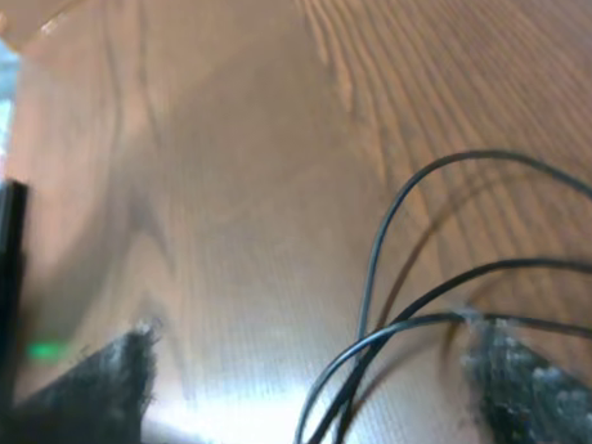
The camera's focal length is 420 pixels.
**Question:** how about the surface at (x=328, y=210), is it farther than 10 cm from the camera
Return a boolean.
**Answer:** True

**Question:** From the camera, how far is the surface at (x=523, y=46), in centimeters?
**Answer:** Approx. 28.3 cm.

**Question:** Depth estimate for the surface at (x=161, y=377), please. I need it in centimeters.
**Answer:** Approx. 31.1 cm.

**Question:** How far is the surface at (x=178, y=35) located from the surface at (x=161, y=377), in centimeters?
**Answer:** Approx. 38.9 cm.

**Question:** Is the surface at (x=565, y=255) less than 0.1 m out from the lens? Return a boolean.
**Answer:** False

